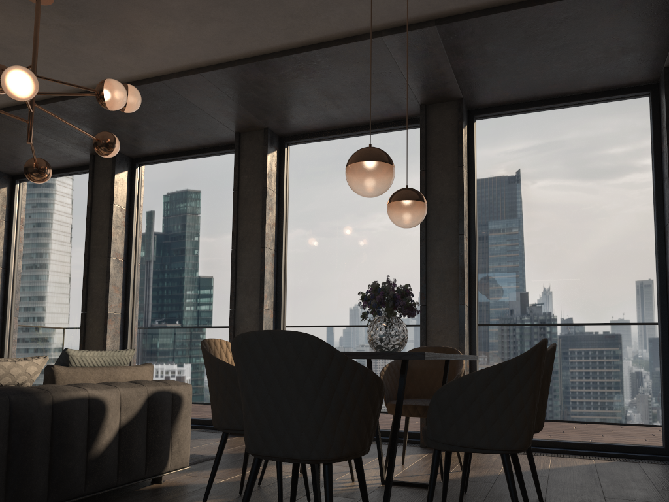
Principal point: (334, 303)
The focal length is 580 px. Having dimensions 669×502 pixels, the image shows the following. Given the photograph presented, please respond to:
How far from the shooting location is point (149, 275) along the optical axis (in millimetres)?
6467

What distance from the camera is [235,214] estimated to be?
5.77m

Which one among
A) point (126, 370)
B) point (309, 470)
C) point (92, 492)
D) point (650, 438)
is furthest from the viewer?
point (650, 438)

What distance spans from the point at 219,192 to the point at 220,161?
34 cm

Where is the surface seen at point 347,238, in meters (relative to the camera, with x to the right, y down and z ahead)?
(0.13, -0.63, 5.61)

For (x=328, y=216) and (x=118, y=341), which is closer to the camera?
(x=328, y=216)

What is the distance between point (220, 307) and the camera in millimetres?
6085

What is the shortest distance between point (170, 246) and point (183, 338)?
104 centimetres

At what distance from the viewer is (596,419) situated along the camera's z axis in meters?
4.67

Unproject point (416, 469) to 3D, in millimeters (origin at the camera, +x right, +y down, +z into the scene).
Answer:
(553, 1117, 3891)

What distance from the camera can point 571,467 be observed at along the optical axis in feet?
13.3

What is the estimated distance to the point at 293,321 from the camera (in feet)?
18.9

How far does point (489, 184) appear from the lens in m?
5.16

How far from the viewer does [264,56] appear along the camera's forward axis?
4.43 meters

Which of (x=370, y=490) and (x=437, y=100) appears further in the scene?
(x=437, y=100)

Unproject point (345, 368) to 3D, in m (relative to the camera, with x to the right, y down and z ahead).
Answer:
(0.04, 0.22, 1.96)

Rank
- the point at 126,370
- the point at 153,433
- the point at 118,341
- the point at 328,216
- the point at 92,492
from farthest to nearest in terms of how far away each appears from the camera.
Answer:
the point at 118,341
the point at 328,216
the point at 126,370
the point at 153,433
the point at 92,492

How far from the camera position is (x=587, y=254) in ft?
15.8

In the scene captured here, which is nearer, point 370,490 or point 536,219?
point 370,490

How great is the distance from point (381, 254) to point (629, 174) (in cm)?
219

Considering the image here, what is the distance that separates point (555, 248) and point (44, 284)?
584 centimetres

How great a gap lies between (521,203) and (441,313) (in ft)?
3.94

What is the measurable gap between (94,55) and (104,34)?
1.13 ft
